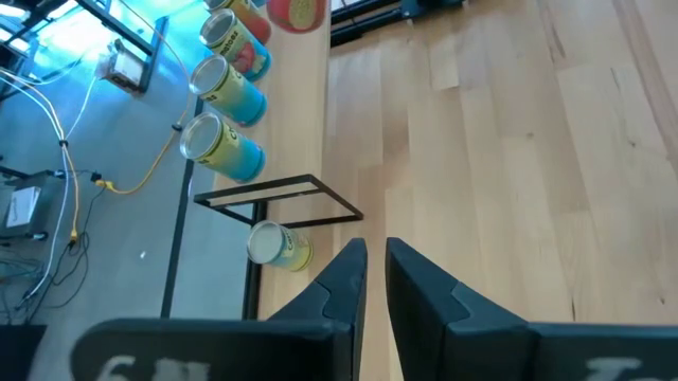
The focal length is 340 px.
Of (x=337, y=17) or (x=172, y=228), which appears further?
(x=172, y=228)

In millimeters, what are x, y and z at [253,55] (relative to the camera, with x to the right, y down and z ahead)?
(-144, -227, 558)

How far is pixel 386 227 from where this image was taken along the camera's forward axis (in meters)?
0.560

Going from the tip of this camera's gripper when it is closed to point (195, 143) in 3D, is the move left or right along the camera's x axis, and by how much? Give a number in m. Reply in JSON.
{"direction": "left", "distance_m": 0.204}

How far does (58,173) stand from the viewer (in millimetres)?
2733

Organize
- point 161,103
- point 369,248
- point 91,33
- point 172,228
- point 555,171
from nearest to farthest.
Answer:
point 555,171, point 369,248, point 172,228, point 161,103, point 91,33

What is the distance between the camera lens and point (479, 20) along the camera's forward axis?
0.616 metres

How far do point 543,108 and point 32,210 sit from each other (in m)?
3.283

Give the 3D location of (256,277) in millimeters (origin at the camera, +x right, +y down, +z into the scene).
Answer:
(-154, 152, 620)

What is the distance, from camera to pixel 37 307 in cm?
230.4

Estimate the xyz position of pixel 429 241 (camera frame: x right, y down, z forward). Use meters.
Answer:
(0.133, 0.073, 0.522)

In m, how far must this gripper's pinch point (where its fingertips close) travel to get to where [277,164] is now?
0.417

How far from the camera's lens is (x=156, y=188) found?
2.200 meters

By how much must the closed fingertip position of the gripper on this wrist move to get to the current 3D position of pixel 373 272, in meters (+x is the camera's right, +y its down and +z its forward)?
(0.040, 0.105, 0.434)

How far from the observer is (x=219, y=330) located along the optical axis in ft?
0.116

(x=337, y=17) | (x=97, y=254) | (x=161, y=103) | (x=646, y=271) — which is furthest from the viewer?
(x=161, y=103)

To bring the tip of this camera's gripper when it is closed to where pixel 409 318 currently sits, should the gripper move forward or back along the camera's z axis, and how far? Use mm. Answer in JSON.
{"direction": "back", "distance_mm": 31}

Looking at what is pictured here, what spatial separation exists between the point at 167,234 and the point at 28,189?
1540mm

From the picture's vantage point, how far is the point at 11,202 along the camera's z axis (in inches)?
104.25

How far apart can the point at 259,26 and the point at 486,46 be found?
39.8cm

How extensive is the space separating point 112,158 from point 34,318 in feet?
3.896

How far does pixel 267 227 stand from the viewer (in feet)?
1.774

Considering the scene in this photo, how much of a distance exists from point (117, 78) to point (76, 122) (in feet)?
2.484

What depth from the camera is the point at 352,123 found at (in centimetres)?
65.9

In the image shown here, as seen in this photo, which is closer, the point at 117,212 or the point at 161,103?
the point at 117,212

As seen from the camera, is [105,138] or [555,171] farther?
[105,138]

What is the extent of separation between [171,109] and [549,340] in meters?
2.785
